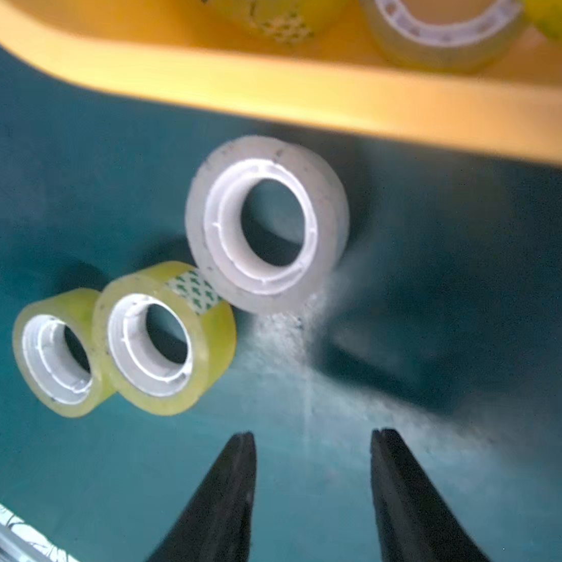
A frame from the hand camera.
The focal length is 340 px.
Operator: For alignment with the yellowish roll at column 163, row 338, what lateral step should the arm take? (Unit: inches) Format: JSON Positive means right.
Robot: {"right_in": -2.2}
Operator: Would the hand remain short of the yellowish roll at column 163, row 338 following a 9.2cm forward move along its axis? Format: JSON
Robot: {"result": false}
